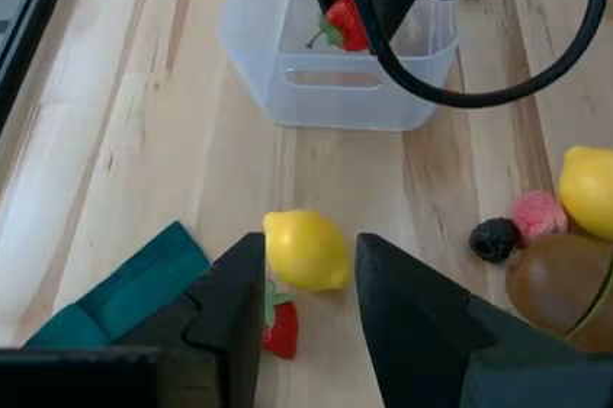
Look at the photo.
Query: Is the small round yellow toy fruit at pixel [307, 249] at a distance of less than 40 cm from the tips of the gripper fingers?
Result: yes
Query: Does the yellow toy lemon at pixel [612, 195] lie closer than 30 cm to the tips of the claw?
Result: yes
Query: The brown oval toy kiwi at pixel [583, 289], relative to the gripper: left side or right side?
Result: right
Query: What distance along the pointing axis separates the jaws from the brown oval toy kiwi at pixel [583, 289]? A rough figure will do.
Result: roughly 9 cm
